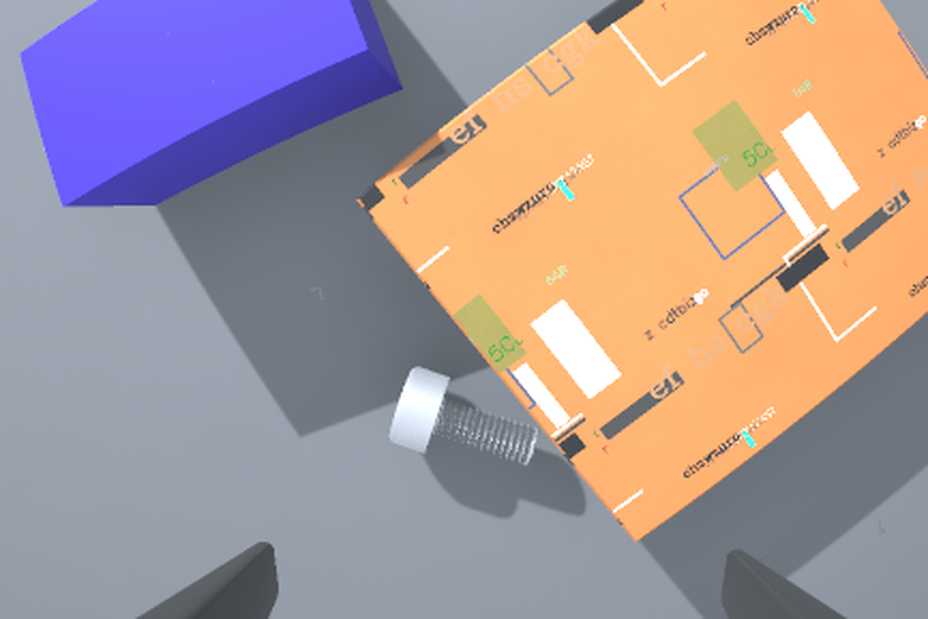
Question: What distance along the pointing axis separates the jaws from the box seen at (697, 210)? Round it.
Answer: 3 cm

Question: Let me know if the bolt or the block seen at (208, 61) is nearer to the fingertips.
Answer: The bolt

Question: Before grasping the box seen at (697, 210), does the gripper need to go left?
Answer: No

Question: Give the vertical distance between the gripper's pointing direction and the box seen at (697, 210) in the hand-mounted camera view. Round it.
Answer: 8 cm up

